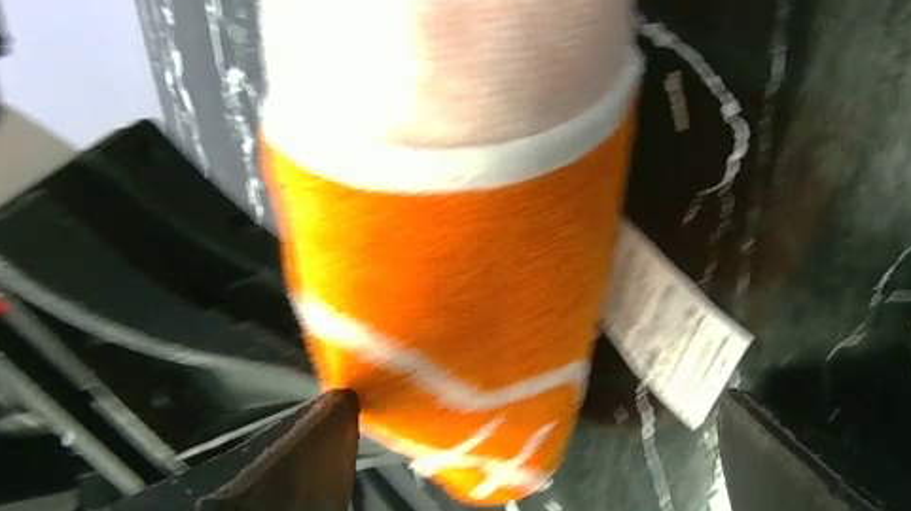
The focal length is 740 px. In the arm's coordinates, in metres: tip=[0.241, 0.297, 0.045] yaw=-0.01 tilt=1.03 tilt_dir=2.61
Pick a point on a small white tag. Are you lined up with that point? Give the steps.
Small white tag: pixel (675, 339)
Going straight down, the gripper lands at: (669, 357)
Gap right in the image: about 0.002 m
Gap up in the image: about 0.005 m
Image right, in the arm's axes = (cos(yaw), sin(yaw)) = (cos(-0.01), sin(-0.01)) = (1.000, -0.010)
Image up, in the arm's axes = (-sin(yaw), cos(yaw)) = (0.010, 1.000)
Move = gap right * image right + gap up * image up = 0.002 * (1.000, -0.010) + 0.005 * (0.010, 1.000) = (0.002, 0.005) m
Target = tip + move = (0.241, 0.297) + (0.002, 0.005) = (0.243, 0.302) m
Distance to move = sqrt(0.002^2 + 0.005^2) = 0.005 m
Lined up (within 0.02 m)? 0.005 < 0.02, so yes
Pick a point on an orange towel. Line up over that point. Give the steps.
Orange towel: pixel (447, 122)
Going straight down, the gripper lands at: (669, 357)
Gap right in the image: about 0.002 m
Gap up in the image: about 0.059 m
Image right, in the arm's axes = (cos(yaw), sin(yaw)) = (cos(-0.01), sin(-0.01)) = (1.000, -0.010)
Image up, in the arm's axes = (-sin(yaw), cos(yaw)) = (0.010, 1.000)
Move = gap right * image right + gap up * image up = 0.002 * (1.000, -0.010) + 0.059 * (0.010, 1.000) = (0.003, 0.059) m
Target = tip + move = (0.241, 0.297) + (0.003, 0.059) = (0.244, 0.356) m
Distance to move = sqrt(0.003^2 + 0.059^2) = 0.059 m
Already lined up (within 0.02 m)? 0.059 >= 0.02, so no
